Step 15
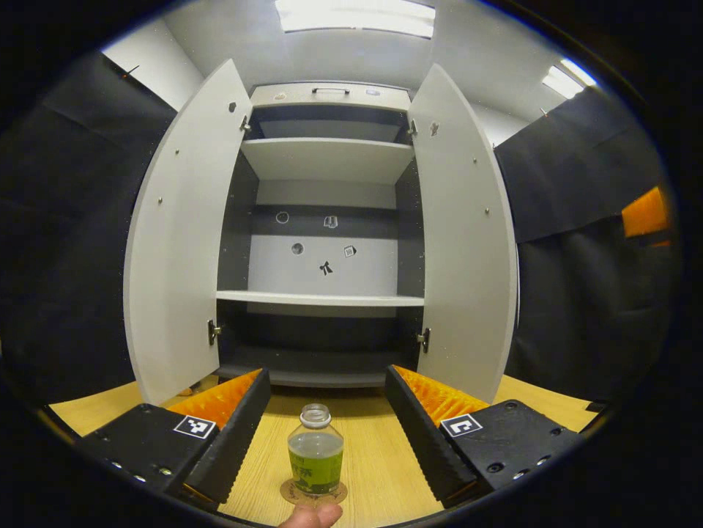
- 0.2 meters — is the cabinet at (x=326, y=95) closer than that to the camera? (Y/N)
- N.
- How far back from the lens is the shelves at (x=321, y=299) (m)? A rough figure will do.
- Roughly 0.44 meters.
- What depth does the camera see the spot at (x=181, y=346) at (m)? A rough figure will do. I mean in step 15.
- Roughly 0.27 meters.
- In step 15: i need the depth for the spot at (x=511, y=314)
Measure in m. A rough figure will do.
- Roughly 0.23 meters.
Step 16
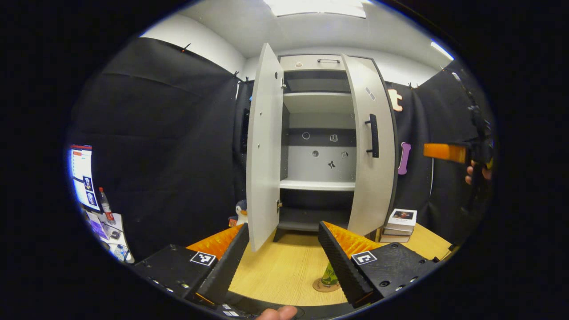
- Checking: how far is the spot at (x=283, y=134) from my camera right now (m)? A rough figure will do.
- Roughly 0.64 meters.
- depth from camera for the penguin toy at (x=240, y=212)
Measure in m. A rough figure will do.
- Roughly 0.64 meters.
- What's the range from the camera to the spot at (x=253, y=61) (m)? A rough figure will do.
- Roughly 1.91 meters.
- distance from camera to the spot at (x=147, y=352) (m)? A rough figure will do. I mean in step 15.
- Roughly 0.19 meters.
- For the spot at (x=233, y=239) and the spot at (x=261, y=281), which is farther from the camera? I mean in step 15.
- The spot at (x=261, y=281).
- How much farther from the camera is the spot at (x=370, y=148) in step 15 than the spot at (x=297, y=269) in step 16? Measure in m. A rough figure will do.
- 0.19 meters.
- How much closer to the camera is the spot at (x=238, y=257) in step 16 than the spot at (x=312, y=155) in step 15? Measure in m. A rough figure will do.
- 0.49 meters.
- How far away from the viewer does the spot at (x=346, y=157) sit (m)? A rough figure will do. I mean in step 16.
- Roughly 0.74 meters.
